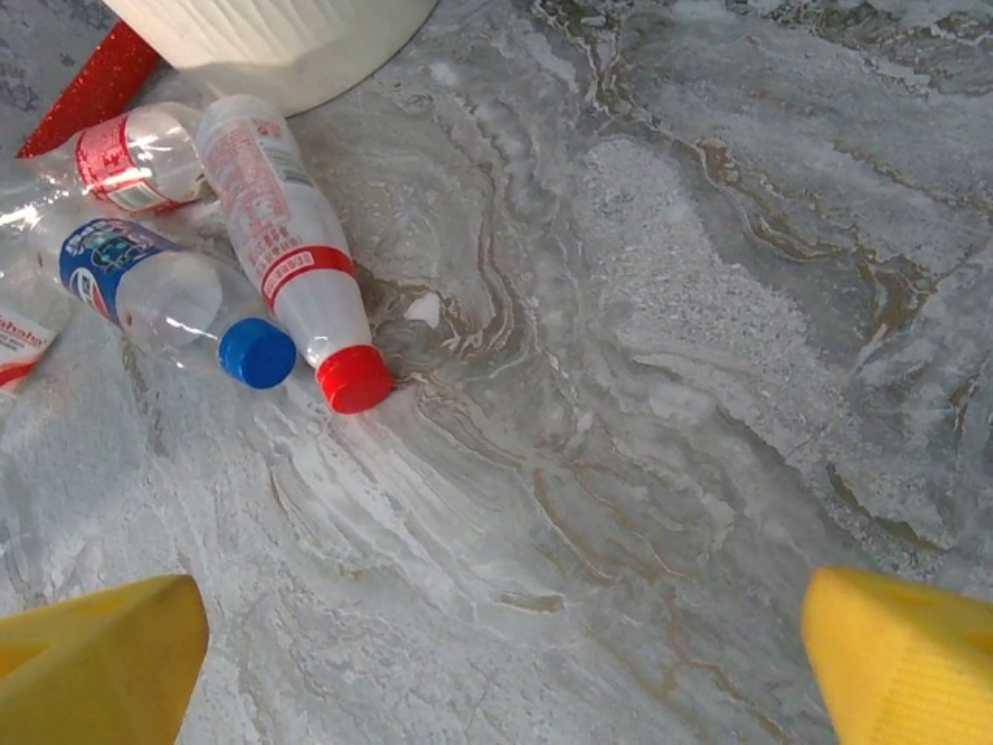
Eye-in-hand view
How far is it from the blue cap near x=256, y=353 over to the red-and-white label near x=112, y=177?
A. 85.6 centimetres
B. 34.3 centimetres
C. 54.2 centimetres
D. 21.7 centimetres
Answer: D. 21.7 centimetres
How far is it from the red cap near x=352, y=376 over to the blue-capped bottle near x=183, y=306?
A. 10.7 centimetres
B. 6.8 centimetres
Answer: A. 10.7 centimetres
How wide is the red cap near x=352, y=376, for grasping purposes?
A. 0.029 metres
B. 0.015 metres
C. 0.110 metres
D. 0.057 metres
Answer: A. 0.029 metres
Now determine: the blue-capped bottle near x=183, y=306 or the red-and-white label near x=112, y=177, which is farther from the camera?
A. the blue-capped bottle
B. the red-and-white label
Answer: B. the red-and-white label
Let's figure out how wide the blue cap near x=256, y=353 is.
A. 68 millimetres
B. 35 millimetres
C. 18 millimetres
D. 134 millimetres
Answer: B. 35 millimetres
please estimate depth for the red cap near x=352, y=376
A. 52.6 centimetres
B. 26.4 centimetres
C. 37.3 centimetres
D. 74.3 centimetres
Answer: B. 26.4 centimetres
